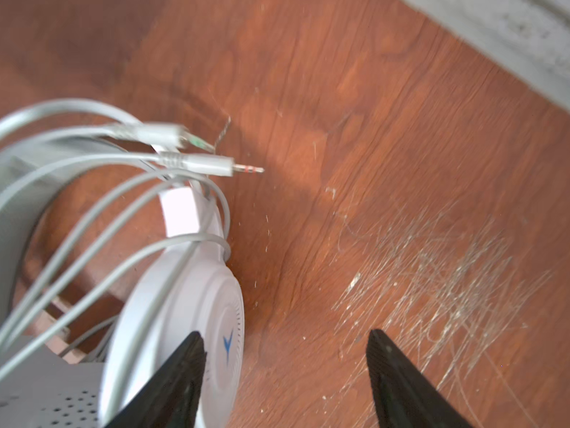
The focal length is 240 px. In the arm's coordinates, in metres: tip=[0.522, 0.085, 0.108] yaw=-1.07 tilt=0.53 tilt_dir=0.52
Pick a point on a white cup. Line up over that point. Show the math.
White cup: pixel (193, 313)
Where the gripper would land: (284, 283)
Gap right in the picture ≈ -0.039 m
Gap up in the picture ≈ 0.008 m (as if seen from straight overhead; perspective puts the point's pixel below the landing spot)
Picture right, in the arm's axes = (cos(yaw), sin(yaw)) = (cos(-1.07), sin(-1.07)) = (0.480, -0.877)
Picture up, in the arm's axes = (-sin(yaw), cos(yaw)) = (0.877, 0.480)
Move = gap right · picture right + gap up · picture up = -0.039 · (0.480, -0.877) + 0.008 · (0.877, 0.480) = (-0.012, 0.038) m
New position = tip + move = (0.522, 0.085) + (-0.012, 0.038) = (0.510, 0.123) m
Distance to move = √((-0.012)² + 0.038²) = 0.040 m
Lined up before moving (within 0.02 m)? 0.040 ≥ 0.02, so no
